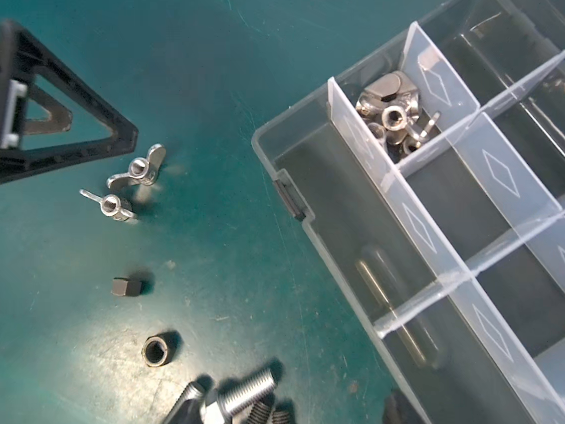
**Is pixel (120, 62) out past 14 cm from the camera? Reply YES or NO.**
YES

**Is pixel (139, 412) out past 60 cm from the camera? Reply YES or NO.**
NO

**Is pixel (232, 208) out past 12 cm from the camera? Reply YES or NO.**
YES

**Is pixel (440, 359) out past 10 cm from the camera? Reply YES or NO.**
YES

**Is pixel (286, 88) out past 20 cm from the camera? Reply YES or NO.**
YES

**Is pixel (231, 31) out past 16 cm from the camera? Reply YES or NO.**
YES

